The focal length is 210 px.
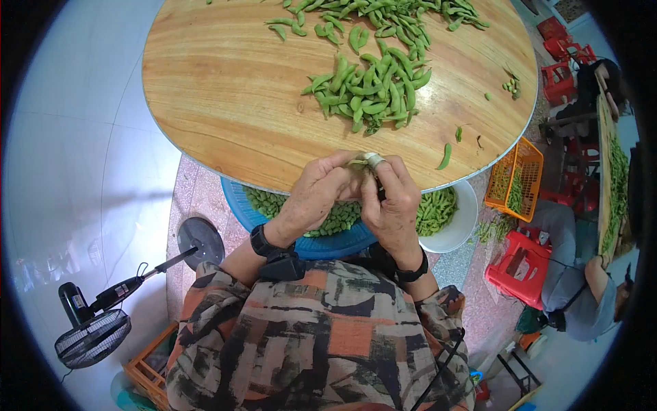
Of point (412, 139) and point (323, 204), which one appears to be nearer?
point (323, 204)

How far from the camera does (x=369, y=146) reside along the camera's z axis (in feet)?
1.008

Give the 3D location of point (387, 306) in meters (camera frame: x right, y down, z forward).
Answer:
(0.089, 0.155, 0.261)

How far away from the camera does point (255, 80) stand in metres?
0.308

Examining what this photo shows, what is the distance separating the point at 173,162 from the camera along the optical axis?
3.346 feet

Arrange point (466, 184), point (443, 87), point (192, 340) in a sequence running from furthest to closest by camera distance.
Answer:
point (466, 184) > point (443, 87) > point (192, 340)

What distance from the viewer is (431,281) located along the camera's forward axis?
31.5cm

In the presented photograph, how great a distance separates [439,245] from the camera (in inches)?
28.84

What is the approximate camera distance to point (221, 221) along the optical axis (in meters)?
1.151

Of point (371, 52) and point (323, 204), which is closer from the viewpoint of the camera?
point (323, 204)

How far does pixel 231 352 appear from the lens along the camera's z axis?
17.0 cm

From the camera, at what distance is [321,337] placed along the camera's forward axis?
8.33 inches

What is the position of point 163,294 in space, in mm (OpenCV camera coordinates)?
(-1370, 829, 1239)

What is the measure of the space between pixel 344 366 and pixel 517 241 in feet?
4.653

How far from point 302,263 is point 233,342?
14.1 centimetres

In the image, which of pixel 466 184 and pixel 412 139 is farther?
pixel 466 184

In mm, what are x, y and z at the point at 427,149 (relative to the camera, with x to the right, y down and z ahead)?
(164, -76, 303)

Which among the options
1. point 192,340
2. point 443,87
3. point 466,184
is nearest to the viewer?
point 192,340

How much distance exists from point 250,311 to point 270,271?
0.218 ft

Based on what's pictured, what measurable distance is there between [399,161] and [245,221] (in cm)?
29.6

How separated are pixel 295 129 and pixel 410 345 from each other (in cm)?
34.9

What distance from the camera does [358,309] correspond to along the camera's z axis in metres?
0.255

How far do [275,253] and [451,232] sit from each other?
818mm
